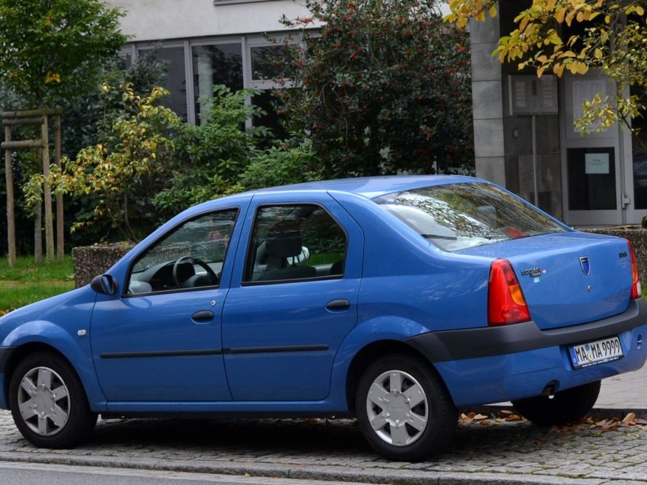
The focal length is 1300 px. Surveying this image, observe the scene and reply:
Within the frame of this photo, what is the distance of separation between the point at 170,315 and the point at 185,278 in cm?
29

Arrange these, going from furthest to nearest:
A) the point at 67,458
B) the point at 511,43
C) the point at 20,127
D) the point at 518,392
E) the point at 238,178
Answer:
the point at 20,127 > the point at 238,178 > the point at 511,43 > the point at 67,458 > the point at 518,392

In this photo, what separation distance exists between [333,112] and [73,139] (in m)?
7.58

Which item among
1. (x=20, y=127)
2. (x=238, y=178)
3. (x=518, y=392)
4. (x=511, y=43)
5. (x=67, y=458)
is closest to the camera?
(x=518, y=392)

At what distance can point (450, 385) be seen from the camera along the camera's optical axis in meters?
7.07

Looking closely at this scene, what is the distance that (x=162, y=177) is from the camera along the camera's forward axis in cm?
1989

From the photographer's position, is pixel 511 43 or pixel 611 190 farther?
pixel 611 190

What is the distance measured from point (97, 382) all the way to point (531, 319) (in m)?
3.03

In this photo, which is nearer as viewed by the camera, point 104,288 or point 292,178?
point 104,288

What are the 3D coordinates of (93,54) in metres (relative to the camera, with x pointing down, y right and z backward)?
(-3.13, -3.83, -21.53)

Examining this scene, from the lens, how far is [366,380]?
738cm

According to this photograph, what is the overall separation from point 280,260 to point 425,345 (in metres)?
1.24

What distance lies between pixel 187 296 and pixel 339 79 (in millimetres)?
11063

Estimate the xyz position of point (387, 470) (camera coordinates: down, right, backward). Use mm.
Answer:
(1266, 358, -7202)

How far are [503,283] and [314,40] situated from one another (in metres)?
13.2

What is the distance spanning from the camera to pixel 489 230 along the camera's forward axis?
7.68 meters

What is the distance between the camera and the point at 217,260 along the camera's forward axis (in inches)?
321

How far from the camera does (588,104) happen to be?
48.0ft

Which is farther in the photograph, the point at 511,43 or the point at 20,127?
the point at 20,127

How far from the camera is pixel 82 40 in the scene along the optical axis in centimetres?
2105

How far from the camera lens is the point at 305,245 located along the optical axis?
7855mm

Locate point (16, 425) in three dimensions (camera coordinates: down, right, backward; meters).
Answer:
(1.26, -2.11, -8.88)

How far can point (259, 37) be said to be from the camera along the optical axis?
86.5ft
